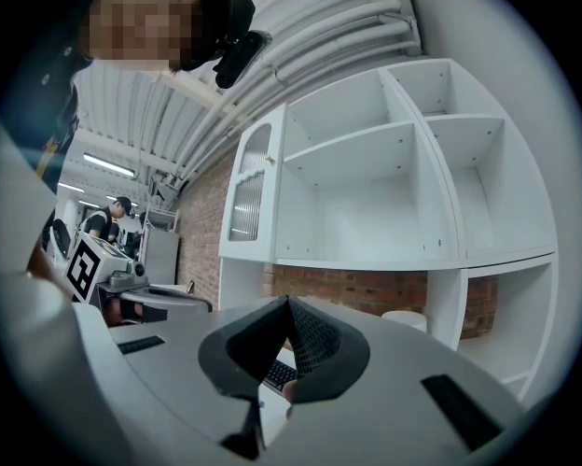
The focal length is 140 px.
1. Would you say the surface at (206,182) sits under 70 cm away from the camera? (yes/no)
No
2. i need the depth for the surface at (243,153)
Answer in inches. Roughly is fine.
23 in
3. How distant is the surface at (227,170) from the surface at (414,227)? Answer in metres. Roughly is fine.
1.65 m
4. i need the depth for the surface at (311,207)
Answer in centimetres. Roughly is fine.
56 cm
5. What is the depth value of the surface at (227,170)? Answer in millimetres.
1389 mm
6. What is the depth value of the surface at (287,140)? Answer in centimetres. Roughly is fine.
46 cm
